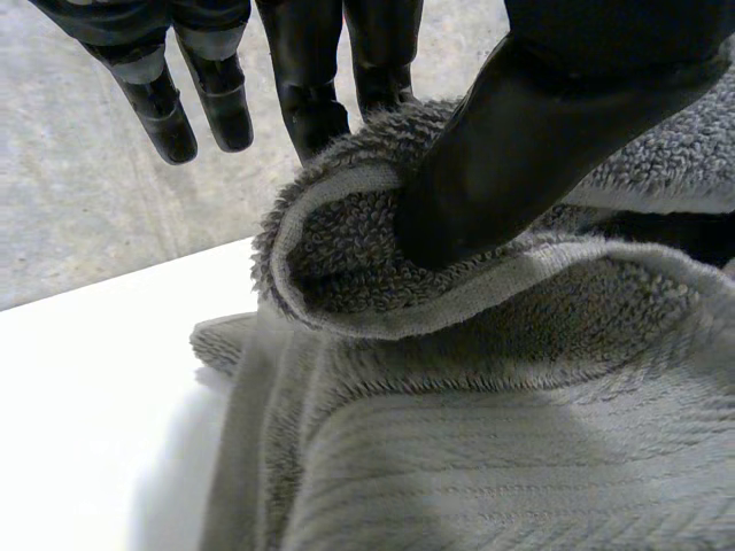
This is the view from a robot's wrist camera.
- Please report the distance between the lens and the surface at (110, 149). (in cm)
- 54 centimeters.
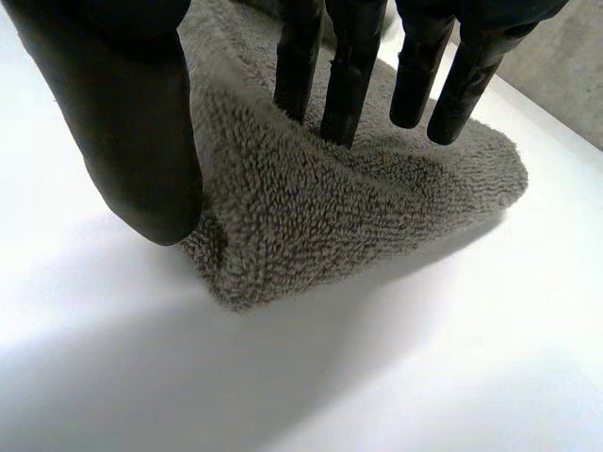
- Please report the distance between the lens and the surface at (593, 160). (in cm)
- 51 centimeters.
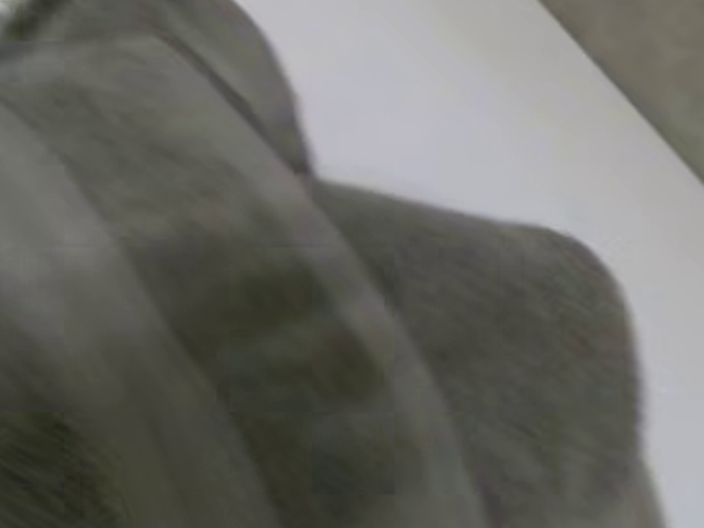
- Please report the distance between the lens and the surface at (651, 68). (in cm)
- 72 centimeters.
